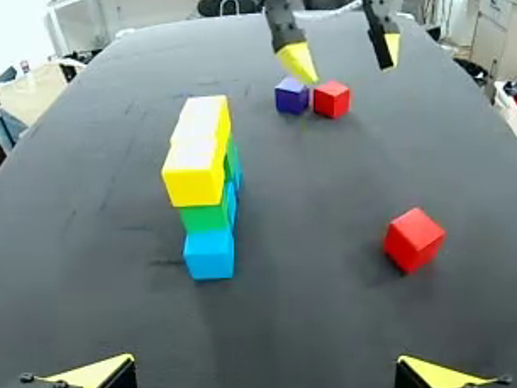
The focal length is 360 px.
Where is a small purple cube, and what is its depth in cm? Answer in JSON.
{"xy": [290, 95], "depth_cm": 37.8}
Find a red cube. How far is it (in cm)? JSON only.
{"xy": [414, 236], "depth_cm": 23.3}
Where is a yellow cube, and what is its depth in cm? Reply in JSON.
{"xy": [192, 173], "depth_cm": 20.4}
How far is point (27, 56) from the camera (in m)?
2.092
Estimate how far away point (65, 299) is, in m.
0.256
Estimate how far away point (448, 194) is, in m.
0.297
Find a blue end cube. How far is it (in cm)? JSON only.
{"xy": [207, 249], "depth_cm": 23.7}
